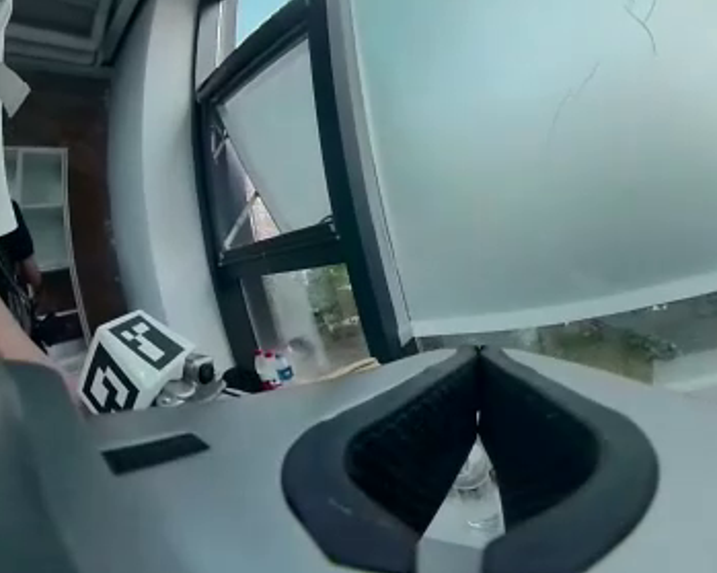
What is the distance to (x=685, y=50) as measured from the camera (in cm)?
27.4

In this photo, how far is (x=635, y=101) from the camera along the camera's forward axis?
39.5 cm

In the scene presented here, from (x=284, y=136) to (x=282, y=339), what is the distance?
2.871 feet

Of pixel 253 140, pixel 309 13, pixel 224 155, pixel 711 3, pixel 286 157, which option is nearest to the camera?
pixel 711 3

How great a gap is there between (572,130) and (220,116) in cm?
155.6

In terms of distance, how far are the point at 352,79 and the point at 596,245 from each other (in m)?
0.848

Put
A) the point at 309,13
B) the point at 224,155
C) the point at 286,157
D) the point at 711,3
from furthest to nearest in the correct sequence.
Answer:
the point at 224,155
the point at 286,157
the point at 309,13
the point at 711,3

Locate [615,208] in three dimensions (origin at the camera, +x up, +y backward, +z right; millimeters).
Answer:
(142, -505, 547)

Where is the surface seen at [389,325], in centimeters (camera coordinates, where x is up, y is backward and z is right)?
(-11.0, -90.8, 8.3)

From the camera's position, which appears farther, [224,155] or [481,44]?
[224,155]

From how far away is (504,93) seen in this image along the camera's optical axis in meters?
0.585

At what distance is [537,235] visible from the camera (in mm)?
644

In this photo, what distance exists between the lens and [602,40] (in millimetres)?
388

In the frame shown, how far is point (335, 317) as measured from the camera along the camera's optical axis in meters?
1.232

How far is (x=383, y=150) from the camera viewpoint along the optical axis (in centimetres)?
86.3

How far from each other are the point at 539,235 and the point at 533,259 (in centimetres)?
6.5

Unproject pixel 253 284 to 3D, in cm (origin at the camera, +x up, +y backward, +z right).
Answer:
(-0.1, -152.7, -47.9)

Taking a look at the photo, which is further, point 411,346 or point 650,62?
point 411,346

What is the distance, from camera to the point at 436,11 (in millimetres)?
624

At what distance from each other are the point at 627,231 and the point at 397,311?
25.80 inches

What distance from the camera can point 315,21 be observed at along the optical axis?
0.788 metres

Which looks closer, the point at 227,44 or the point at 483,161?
the point at 483,161

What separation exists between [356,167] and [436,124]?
257mm
